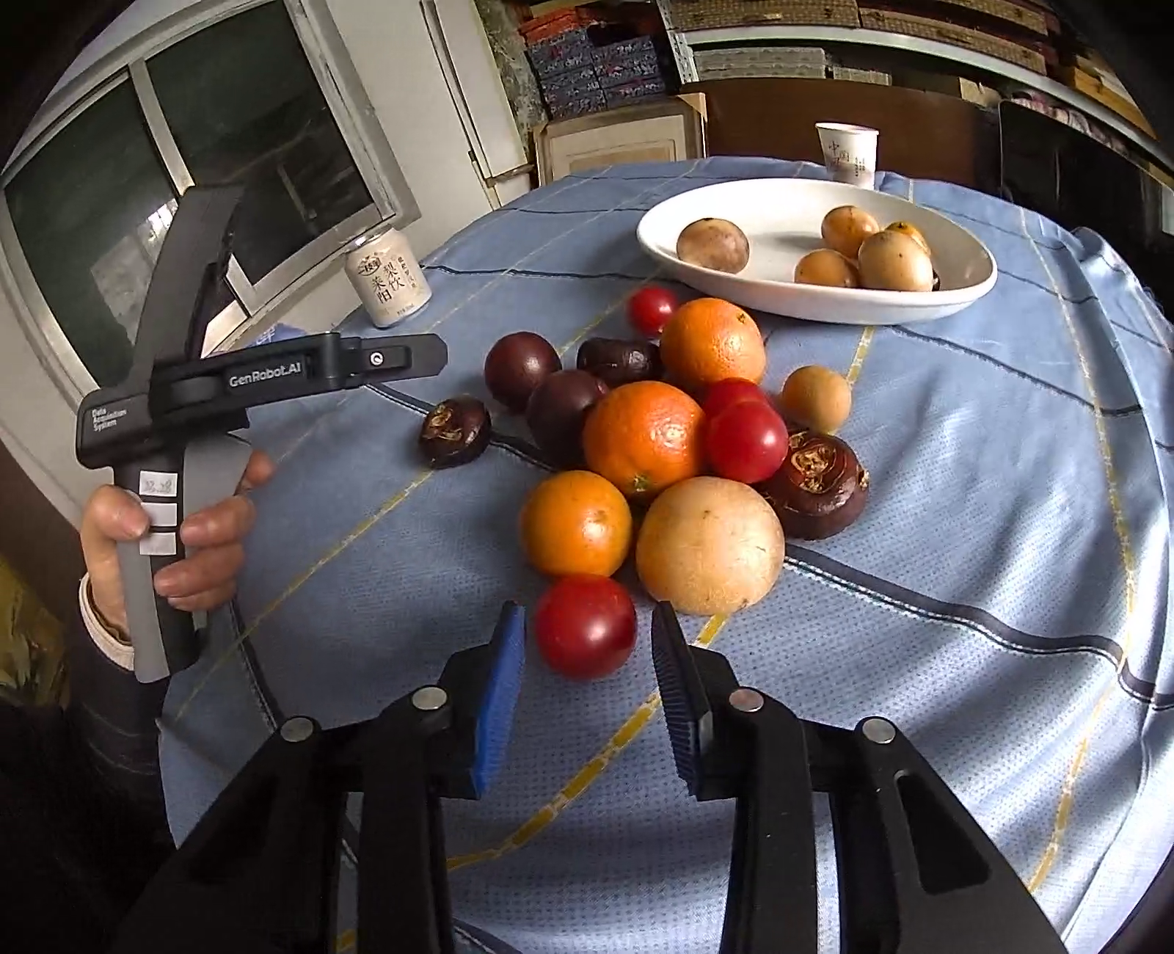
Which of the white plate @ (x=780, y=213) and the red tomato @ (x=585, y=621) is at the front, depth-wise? red tomato
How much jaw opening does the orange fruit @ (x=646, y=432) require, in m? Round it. 0.04
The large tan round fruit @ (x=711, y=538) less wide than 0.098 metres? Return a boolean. True
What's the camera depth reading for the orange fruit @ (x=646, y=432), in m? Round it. 0.14
